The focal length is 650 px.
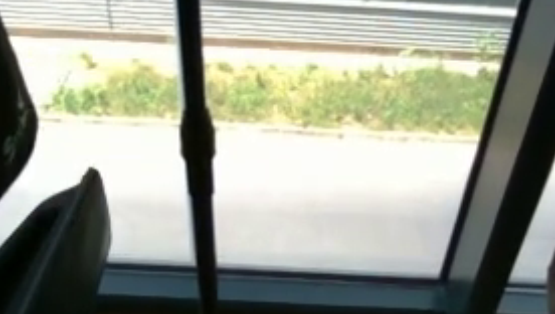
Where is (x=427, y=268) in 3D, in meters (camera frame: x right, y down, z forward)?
(0.386, 0.289, 1.645)

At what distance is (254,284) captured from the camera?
1.581 meters

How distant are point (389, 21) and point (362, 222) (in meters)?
0.525

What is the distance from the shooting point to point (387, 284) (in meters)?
1.608

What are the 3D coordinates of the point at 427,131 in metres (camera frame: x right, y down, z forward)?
(0.313, -0.050, 1.362)

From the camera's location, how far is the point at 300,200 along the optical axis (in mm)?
1487

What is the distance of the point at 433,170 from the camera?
143.2cm

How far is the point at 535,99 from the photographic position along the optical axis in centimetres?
112.6

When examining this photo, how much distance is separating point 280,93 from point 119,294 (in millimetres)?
619

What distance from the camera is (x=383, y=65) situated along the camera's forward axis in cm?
125.8

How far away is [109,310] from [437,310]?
781mm

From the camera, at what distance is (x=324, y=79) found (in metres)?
1.276

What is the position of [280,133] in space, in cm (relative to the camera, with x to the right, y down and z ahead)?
(0.7, -4.4, 135.9)

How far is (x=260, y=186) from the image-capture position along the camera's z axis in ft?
4.776

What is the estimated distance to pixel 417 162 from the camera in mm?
1411

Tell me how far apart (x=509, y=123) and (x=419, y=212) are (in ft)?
1.204
